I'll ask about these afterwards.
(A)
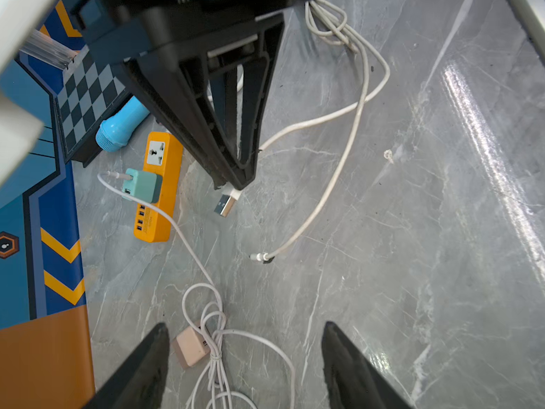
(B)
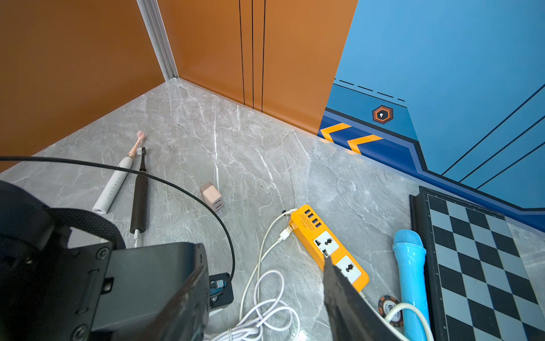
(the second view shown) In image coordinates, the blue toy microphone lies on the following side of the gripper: right.
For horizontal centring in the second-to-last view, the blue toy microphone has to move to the right.
